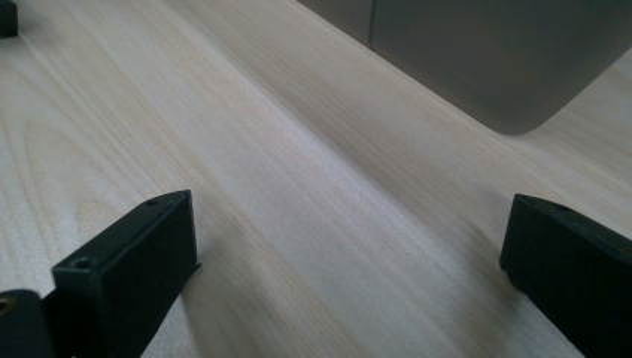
> Does the camera see the spot at (614,70) from a shorter distance than the spot at (60,200)? Write 1 for yes and 0 for no.
0
> The spot at (213,72) vs the spot at (295,228): is the first one nearer the camera? Write 1 for yes and 0 for no.
0
> dist the spot at (213,72) to the spot at (266,54) (mm)? No need to be exact. Just the number.
23
> Tell me: the spot at (266,54) or the spot at (231,288), which is nearer the camera?
spot at (231,288)
> Please report the distance between the lens and the spot at (67,185). (Unit: mm) No need to be exact. Just the number.
109
> For the log: distance between the spot at (295,228) and the spot at (614,70) (mm)? No need to be exact. Just the number.
146
